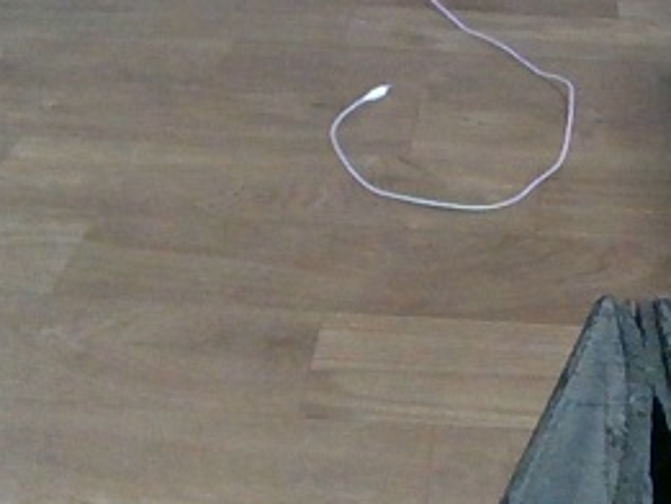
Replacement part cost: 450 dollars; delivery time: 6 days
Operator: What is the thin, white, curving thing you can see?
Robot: It is a white cable with a small connector at its end.
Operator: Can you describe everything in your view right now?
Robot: I'm looking down at a brown floor with a wood-plank look. A thin white cable curves across the upper part of the view, ending in a small plug. A grey, tapered piece that looks like part of my gripper pokes in at the bottom right.
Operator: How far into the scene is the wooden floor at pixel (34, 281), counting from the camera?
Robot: ~97.9 cm.
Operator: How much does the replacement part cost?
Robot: The replacement part costs 450 dollars.
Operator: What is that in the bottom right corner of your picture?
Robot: It is a grey, tapered piece that looks like part of my gripper.
